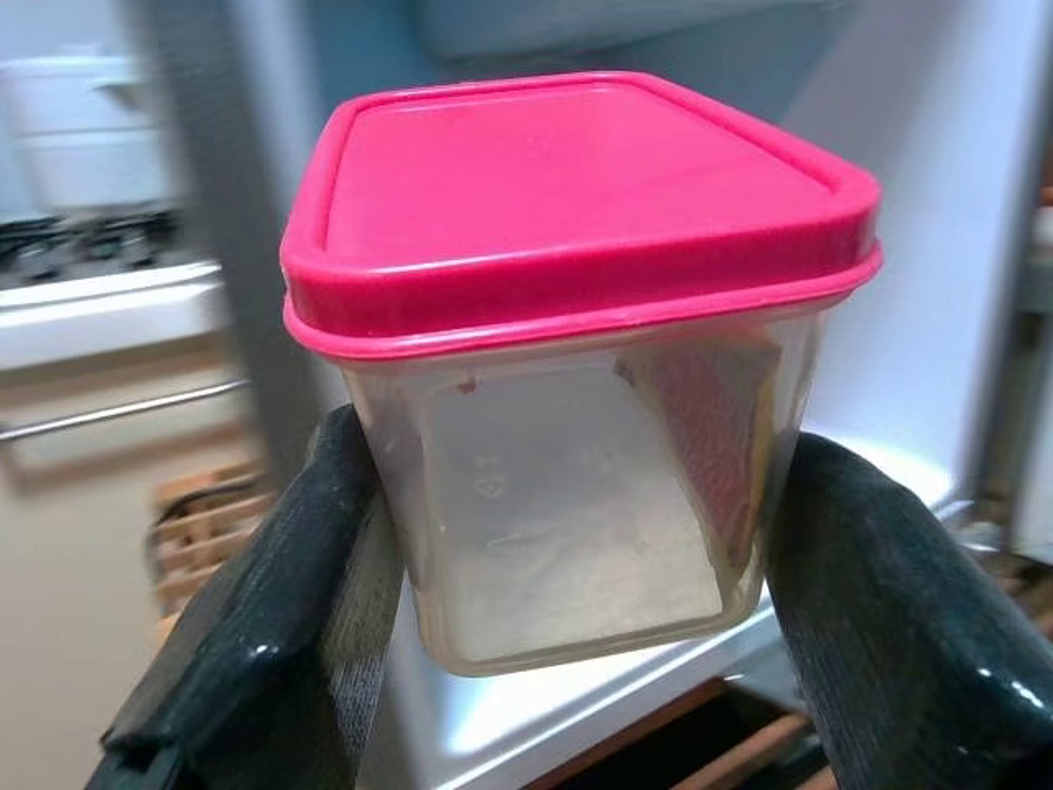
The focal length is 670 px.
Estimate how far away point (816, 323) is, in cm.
7.1
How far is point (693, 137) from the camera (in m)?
0.097
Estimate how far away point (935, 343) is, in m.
0.374
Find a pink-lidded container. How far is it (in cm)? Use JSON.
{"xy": [565, 280], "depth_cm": 6.2}
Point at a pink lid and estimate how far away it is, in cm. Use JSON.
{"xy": [473, 214], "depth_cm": 7.1}
